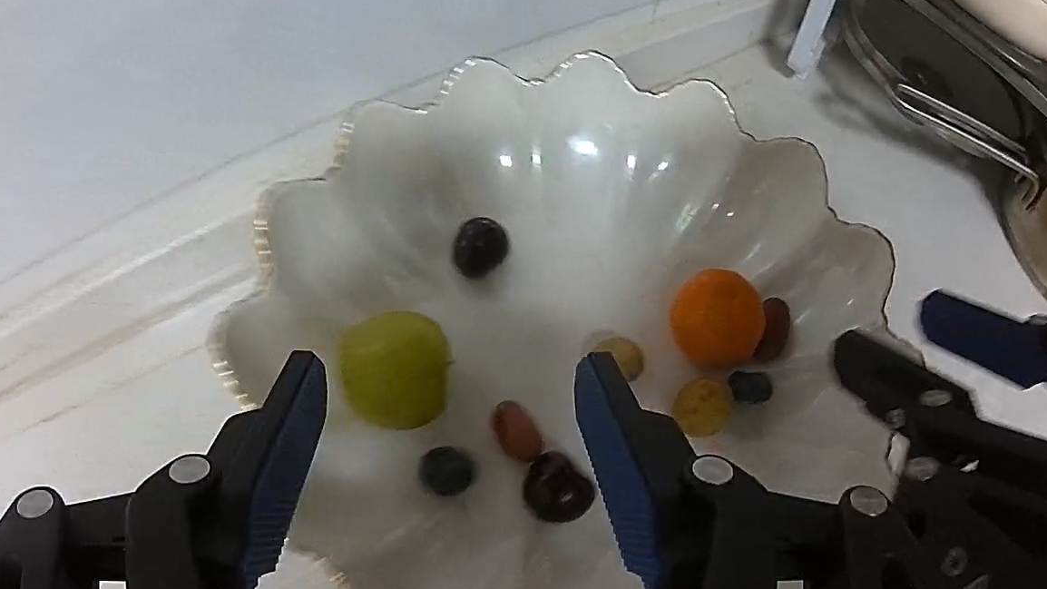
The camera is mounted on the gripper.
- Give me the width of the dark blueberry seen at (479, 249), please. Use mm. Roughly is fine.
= 27
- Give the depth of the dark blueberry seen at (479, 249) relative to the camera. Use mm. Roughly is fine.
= 261
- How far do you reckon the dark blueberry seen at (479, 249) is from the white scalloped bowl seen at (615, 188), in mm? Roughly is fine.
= 83
